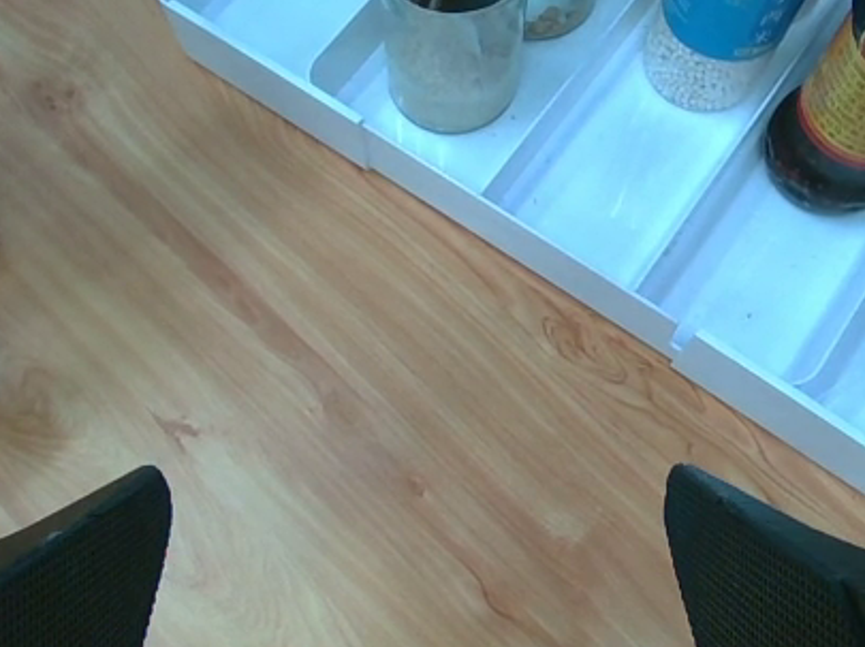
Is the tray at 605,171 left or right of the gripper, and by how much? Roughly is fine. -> 9 centimetres right.
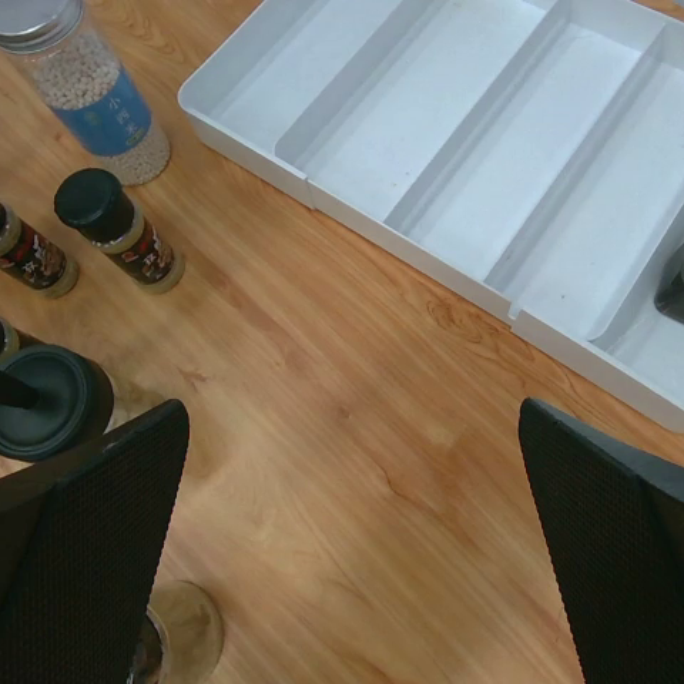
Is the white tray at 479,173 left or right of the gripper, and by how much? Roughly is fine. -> 9 centimetres right.
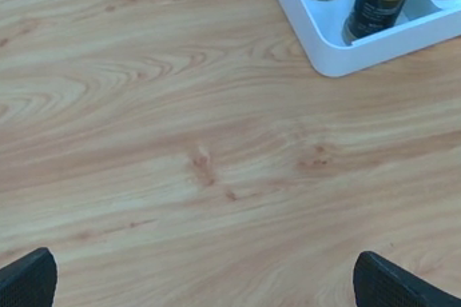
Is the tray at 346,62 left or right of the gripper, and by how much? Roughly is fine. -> 11 centimetres right.
